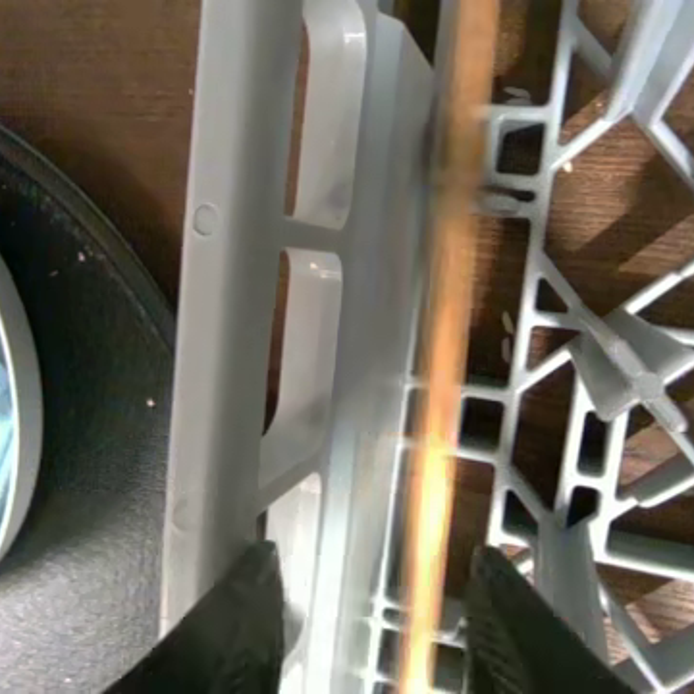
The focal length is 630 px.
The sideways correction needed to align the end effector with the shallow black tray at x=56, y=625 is 0.110 m to the left.
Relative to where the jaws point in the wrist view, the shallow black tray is 0.112 m down.
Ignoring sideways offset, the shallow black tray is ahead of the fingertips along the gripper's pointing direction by 0.088 m.
